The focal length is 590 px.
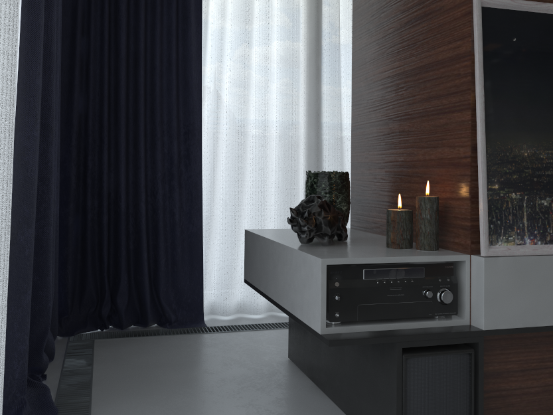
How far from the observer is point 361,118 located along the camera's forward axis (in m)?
2.25

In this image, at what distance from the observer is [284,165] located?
3.01m

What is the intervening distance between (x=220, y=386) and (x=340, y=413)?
0.44 metres

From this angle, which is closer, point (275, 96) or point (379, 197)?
point (379, 197)

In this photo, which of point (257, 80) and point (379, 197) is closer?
point (379, 197)

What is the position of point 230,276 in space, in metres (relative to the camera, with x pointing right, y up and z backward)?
(-0.23, -0.34, -2.94)

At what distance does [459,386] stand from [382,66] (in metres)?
1.10

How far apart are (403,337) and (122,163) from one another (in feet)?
5.31

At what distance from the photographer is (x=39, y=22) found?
1.65m

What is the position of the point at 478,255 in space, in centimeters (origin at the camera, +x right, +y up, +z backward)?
(54, -13, -158)

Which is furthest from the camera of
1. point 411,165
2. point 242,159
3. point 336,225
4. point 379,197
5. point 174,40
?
point 242,159

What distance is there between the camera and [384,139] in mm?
2068

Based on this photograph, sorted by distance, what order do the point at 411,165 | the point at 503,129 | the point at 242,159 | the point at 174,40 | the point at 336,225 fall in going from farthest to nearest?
the point at 242,159 → the point at 174,40 → the point at 411,165 → the point at 336,225 → the point at 503,129

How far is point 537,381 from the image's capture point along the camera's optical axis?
5.52ft

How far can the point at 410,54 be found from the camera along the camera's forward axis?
1.88 m

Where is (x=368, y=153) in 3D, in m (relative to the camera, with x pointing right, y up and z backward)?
(0.34, 0.20, -2.19)

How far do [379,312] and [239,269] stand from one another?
152 centimetres

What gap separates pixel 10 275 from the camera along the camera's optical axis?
60.6 inches

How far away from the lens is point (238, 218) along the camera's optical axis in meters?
2.93

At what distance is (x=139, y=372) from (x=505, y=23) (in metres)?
1.67

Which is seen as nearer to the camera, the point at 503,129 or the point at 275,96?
the point at 503,129

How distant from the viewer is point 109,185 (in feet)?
8.91

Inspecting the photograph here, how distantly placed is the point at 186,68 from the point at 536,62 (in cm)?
164
